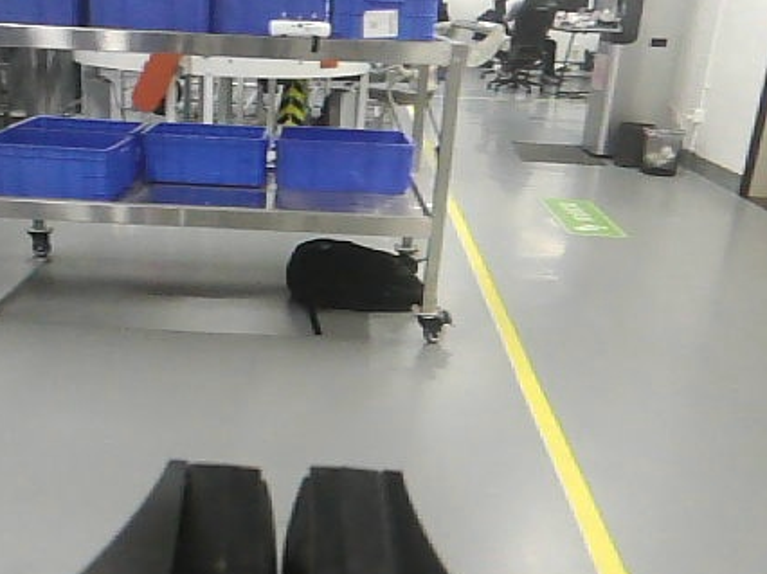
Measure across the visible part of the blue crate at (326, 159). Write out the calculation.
True span ≈ 43.7 cm
Edges: (277, 157), (412, 164)
Apparent span = √((412 − 277)² + (164 − 157)²) = 135 px
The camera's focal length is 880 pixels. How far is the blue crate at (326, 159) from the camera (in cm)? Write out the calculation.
Depth = focal length × true span / apparent span = 880 × 43.7 / 135 = 284.9 cm
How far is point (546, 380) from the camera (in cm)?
244.9
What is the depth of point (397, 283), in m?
2.92
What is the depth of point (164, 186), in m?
2.87
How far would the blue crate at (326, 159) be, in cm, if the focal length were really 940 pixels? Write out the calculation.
Depth = focal length × true span / apparent span = 940 × 43.7 / 135 = 304.3 cm
